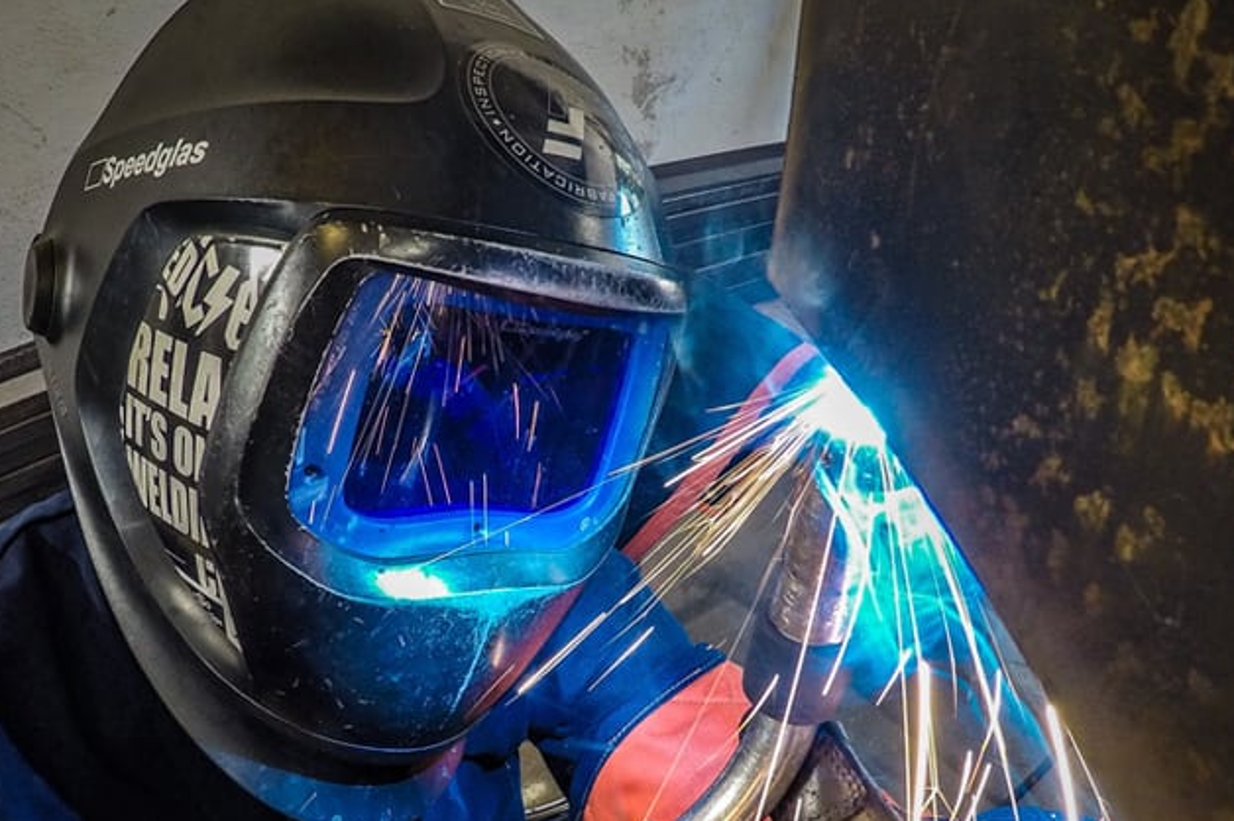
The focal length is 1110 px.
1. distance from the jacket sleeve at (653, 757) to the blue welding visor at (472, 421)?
Approximately 17.7 cm
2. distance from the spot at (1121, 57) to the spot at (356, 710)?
Approximately 26.8 cm
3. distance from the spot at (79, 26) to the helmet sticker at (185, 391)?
Approximately 47.9 cm
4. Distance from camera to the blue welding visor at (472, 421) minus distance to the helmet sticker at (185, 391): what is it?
Approximately 4.7 cm
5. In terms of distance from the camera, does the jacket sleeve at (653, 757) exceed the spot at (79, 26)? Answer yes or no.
No
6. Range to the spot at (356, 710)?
Approximately 34.5 cm
